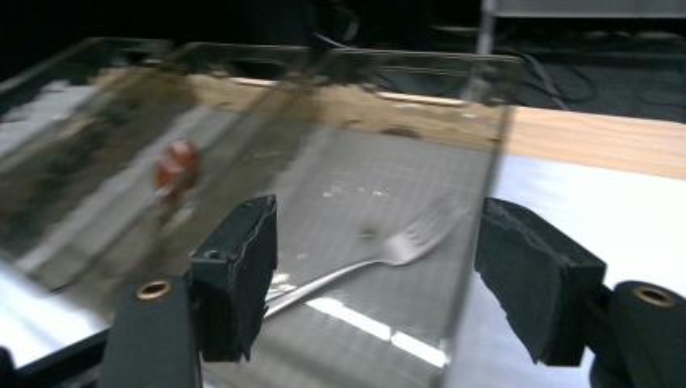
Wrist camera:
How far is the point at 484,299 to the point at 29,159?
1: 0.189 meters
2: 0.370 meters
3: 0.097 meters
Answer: 2
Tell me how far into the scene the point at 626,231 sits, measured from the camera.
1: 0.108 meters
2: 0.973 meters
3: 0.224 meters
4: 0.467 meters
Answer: 3
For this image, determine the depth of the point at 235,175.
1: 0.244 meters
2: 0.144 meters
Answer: 1
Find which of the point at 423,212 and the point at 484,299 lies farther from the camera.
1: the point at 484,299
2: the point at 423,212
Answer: 2
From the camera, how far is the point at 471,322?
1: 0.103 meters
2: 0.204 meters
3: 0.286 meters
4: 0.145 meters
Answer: 2
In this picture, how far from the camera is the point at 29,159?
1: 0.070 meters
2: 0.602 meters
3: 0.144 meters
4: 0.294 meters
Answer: 4
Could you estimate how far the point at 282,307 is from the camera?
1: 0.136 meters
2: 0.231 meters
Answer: 2
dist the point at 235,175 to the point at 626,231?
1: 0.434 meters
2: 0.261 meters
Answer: 2
